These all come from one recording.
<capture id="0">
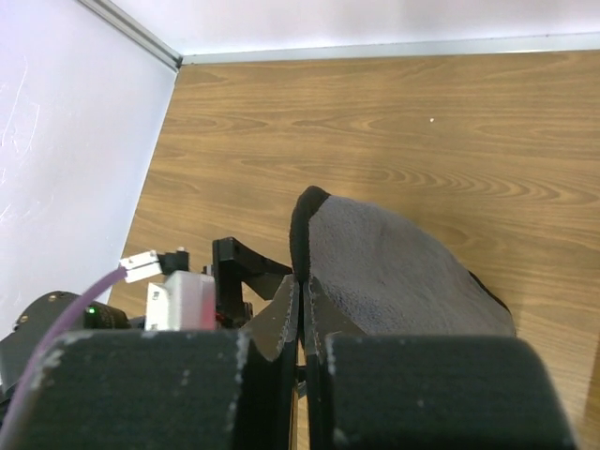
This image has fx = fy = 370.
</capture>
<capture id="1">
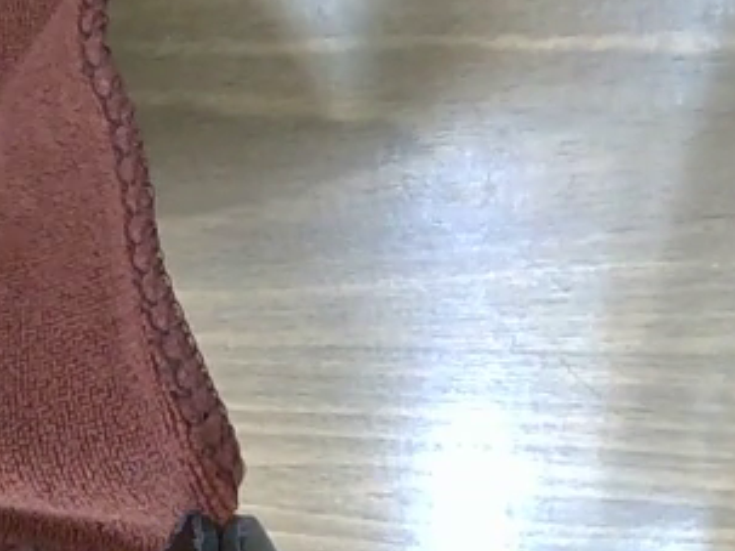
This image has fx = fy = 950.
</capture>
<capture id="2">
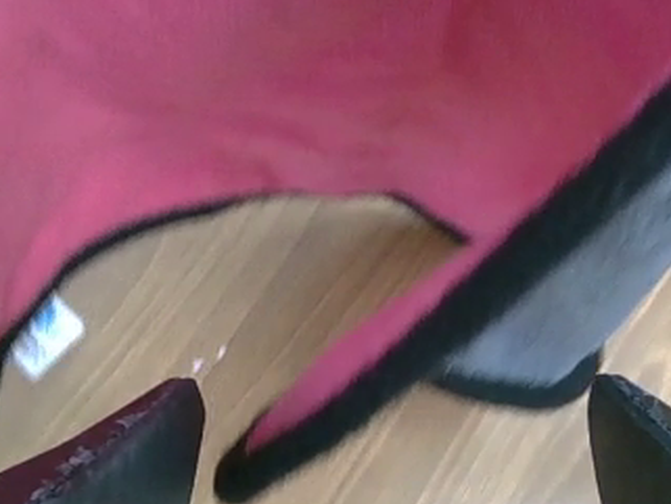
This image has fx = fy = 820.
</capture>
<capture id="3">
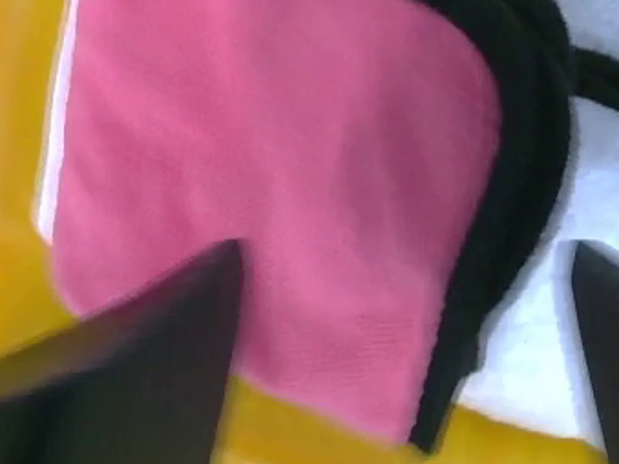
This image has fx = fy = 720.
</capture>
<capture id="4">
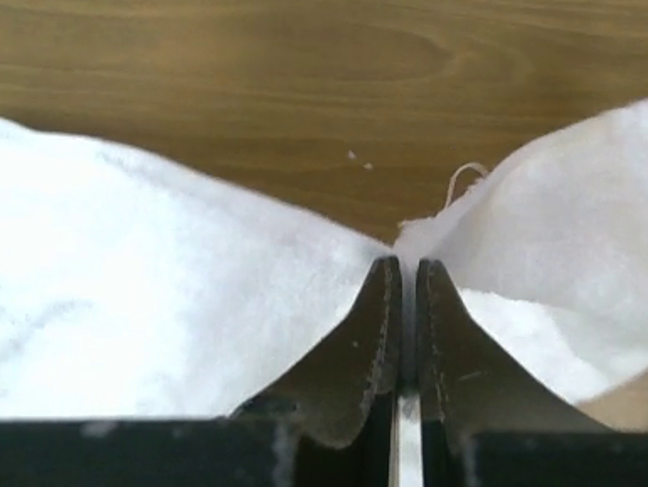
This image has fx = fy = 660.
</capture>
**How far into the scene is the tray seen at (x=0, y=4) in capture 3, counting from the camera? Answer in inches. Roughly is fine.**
9 inches

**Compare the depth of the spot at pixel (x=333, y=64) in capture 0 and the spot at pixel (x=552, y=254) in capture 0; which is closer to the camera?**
the spot at pixel (x=552, y=254) in capture 0

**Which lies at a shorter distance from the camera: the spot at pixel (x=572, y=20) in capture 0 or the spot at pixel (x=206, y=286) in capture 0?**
the spot at pixel (x=206, y=286) in capture 0

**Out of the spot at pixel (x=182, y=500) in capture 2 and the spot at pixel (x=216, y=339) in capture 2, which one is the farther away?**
the spot at pixel (x=216, y=339) in capture 2

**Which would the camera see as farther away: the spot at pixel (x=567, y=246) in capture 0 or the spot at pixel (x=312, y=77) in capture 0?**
the spot at pixel (x=312, y=77) in capture 0

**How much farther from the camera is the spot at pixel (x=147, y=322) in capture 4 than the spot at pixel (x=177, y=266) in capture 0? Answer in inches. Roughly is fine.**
4 inches

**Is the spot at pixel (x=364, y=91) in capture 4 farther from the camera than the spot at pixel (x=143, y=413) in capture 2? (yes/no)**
yes

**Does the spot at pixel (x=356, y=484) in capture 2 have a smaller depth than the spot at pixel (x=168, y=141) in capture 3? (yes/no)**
no

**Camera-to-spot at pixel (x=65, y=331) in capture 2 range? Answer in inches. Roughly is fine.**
12 inches

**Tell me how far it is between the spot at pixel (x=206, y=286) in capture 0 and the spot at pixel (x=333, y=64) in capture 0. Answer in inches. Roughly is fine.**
20 inches

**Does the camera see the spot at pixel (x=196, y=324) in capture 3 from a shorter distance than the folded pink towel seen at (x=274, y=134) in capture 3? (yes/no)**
yes

